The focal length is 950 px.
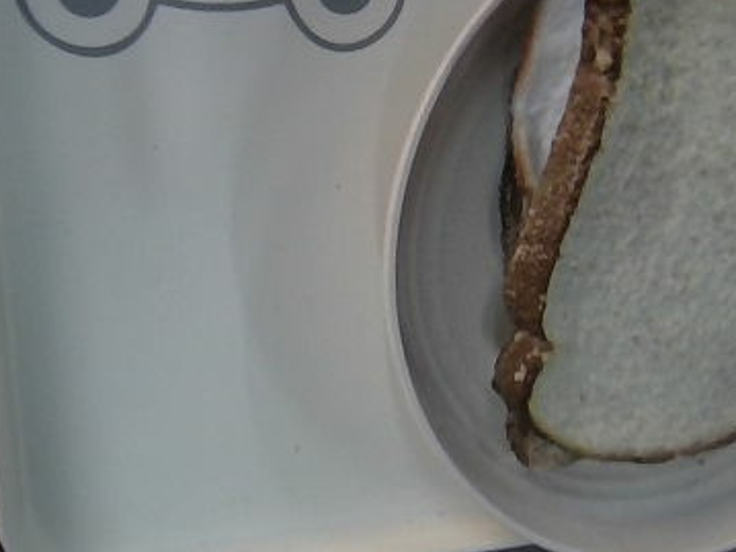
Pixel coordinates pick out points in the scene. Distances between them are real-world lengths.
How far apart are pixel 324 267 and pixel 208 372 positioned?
1.70 inches

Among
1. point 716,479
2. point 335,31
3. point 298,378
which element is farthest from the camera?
point 716,479

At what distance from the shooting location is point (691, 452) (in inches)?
11.47

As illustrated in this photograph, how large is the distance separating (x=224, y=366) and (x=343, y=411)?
0.125ft

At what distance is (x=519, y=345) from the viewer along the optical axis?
26.7 cm

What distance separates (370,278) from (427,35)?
6.6cm

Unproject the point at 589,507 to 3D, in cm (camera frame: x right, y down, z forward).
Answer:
(6.5, 6.9, 29.3)

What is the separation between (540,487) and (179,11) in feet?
0.555

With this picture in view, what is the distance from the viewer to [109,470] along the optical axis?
0.258 metres

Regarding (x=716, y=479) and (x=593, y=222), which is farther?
(x=716, y=479)

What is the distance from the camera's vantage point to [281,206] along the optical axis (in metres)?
0.253

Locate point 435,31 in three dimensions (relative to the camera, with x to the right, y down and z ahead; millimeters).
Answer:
(17, -64, 253)

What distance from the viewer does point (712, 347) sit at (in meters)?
0.279

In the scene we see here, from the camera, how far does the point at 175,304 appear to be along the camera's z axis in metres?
0.250

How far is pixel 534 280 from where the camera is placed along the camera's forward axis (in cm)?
25.9

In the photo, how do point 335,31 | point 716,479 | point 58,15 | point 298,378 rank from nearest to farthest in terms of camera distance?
point 58,15
point 335,31
point 298,378
point 716,479

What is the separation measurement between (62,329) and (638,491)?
17.8 centimetres

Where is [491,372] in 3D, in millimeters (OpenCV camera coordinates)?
(35, 28, 280)

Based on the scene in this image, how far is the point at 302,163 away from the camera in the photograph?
0.826ft

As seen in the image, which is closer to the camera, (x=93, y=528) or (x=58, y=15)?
(x=58, y=15)

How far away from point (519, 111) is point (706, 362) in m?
0.091

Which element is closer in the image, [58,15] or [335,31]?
[58,15]

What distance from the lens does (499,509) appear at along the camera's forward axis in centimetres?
27.4
